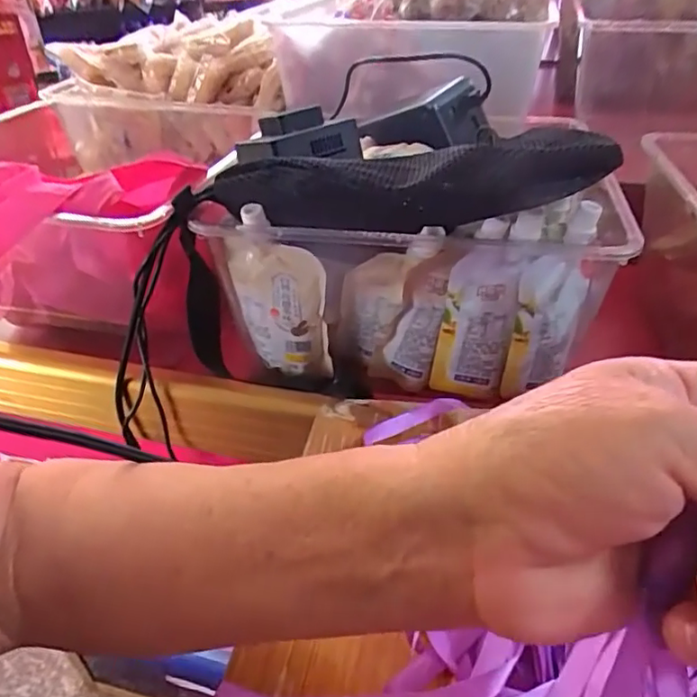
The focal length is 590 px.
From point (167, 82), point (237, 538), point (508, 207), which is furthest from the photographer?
point (167, 82)

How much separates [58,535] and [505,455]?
0.588ft

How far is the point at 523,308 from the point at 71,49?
26.18 inches

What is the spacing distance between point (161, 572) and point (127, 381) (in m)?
0.284

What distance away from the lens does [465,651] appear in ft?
0.801

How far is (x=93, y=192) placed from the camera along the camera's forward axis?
432 millimetres

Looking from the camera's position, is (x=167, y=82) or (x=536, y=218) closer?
(x=536, y=218)

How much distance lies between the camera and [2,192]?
407mm

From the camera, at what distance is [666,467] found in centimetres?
14.0

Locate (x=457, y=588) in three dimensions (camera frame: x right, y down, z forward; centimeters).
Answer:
(3.0, 6.5, 16.0)

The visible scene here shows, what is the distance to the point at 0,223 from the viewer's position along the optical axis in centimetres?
39.5

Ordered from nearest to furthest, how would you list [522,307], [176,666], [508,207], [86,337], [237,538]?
1. [237,538]
2. [508,207]
3. [522,307]
4. [86,337]
5. [176,666]

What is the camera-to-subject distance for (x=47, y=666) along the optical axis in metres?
0.974

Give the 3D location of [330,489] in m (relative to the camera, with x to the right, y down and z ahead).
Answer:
(-0.006, 0.044, 0.183)

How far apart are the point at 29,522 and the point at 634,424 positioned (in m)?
0.227

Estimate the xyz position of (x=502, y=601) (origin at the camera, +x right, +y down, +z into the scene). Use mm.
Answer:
(41, 67, 156)

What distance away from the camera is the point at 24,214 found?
40.1 cm

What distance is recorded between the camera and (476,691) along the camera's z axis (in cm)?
22.0

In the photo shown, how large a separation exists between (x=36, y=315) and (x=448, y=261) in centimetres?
36.1

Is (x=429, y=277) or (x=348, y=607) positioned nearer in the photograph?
(x=348, y=607)

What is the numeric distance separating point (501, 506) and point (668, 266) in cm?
41.4

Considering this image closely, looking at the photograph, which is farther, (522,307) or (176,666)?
(176,666)

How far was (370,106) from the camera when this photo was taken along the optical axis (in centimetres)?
67.2
